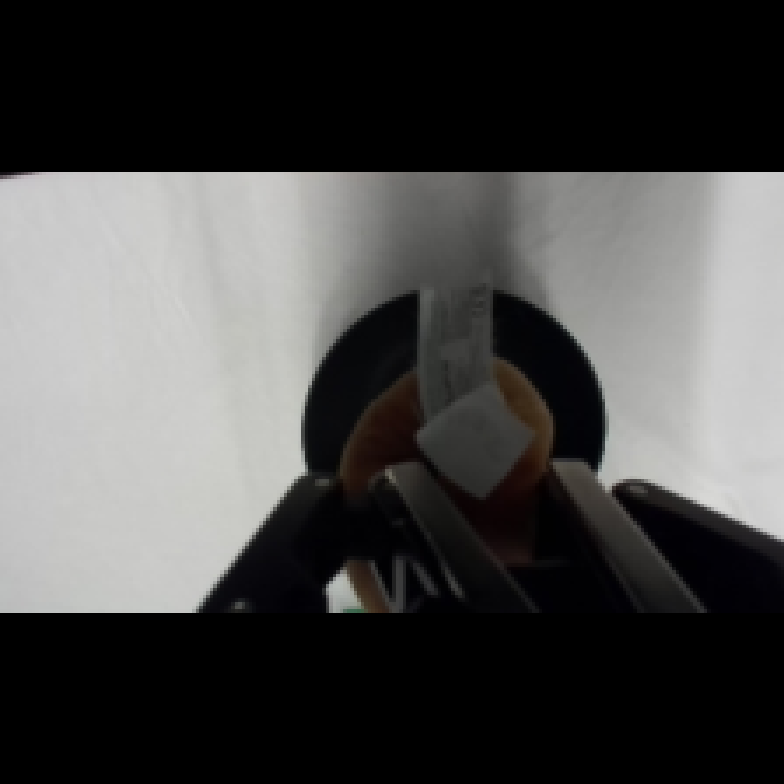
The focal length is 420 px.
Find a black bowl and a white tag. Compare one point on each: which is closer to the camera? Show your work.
Black bowl: at (379, 348), depth ≈ 23.4 cm
White tag: at (477, 439), depth ≈ 12.2 cm
Compare the depths: 12.2 < 23.4
Closer: white tag
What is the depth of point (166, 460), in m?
0.32
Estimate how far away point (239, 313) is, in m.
0.29
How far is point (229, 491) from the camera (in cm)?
32.1
